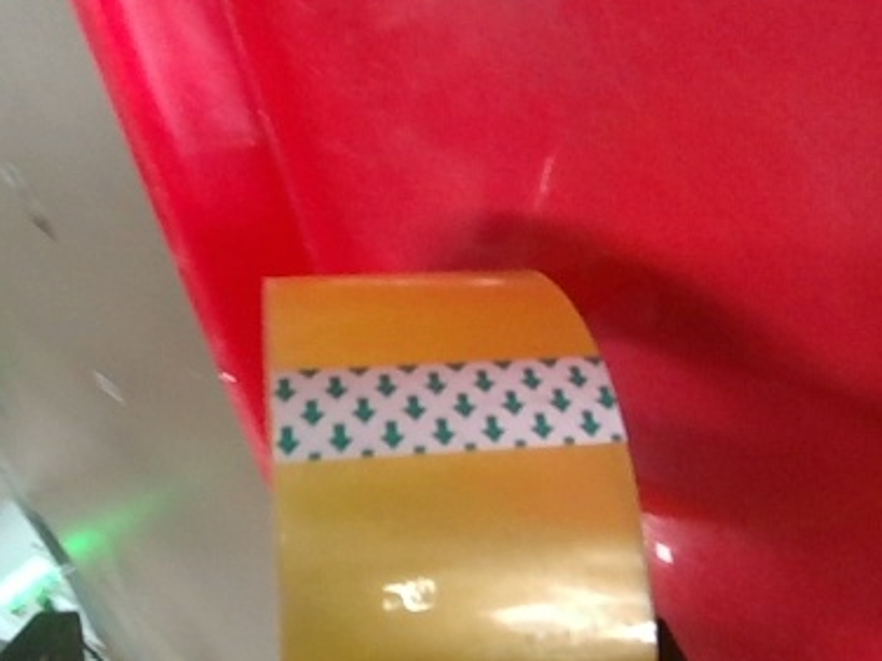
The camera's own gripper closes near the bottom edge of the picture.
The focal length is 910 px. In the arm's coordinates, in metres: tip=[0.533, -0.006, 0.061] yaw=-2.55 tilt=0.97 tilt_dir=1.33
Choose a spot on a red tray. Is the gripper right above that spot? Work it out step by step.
Red tray: pixel (768, 45)
Where the gripper would land: (593, 443)
Offset right in the picture: about 0.016 m
Offset up in the picture: about 0.098 m
Picture right, in the arm's axes = (cos(yaw), sin(yaw)) = (cos(-2.55), sin(-2.55)) = (-0.830, -0.558)
Picture up, in the arm's axes = (-sin(yaw), cos(yaw)) = (0.558, -0.830)
Move = offset right * picture right + offset up * picture up = 0.016 * (-0.830, -0.558) + 0.098 * (0.558, -0.830) = (0.041, -0.090) m
Target = tip + move = (0.533, -0.006) + (0.041, -0.090) = (0.574, -0.096) m
Distance to move = sqrt(0.041^2 + (-0.090)^2) = 0.099 m
Lined up (within 0.02 m)? 0.099 >= 0.02, so no
